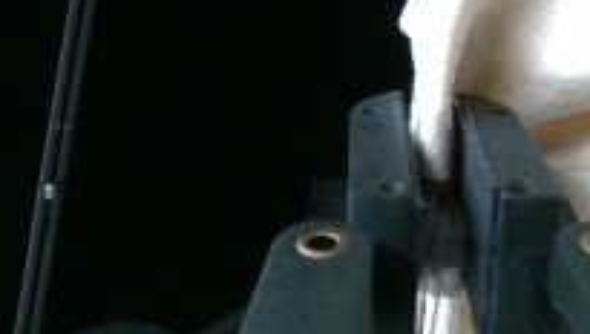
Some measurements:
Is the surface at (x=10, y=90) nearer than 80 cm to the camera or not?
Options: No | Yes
No
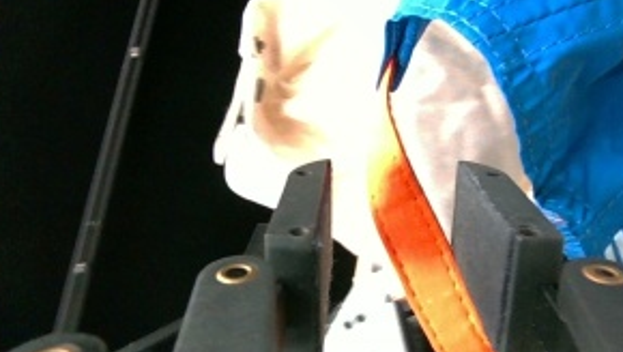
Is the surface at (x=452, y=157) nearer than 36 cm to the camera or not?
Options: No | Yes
Yes
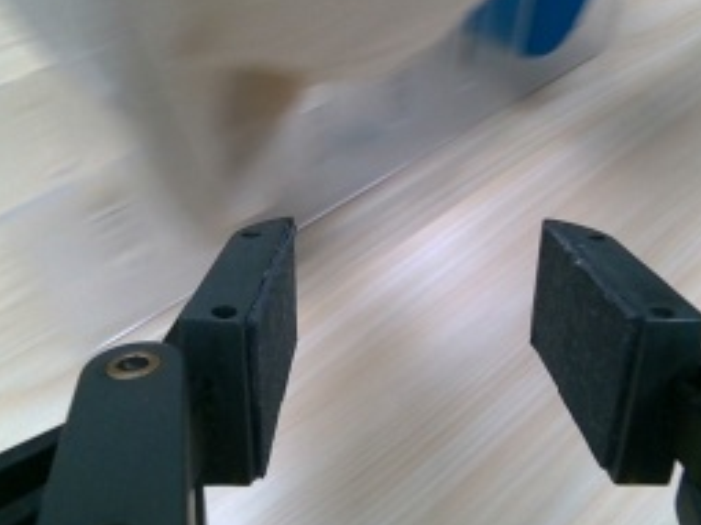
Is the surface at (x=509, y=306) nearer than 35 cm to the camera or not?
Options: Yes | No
Yes
